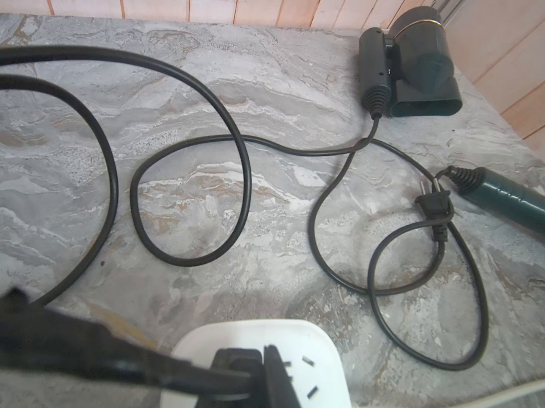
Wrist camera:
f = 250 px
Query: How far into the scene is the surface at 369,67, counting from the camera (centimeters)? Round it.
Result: 32 cm from the camera.
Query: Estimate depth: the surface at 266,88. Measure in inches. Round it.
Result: 11 in, roughly.
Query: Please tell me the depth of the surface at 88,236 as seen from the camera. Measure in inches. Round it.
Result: It's about 6 in away.
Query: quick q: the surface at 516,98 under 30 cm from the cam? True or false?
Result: False.
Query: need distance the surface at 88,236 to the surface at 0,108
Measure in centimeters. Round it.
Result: It comes to 12 cm.
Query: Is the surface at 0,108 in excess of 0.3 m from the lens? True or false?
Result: False.
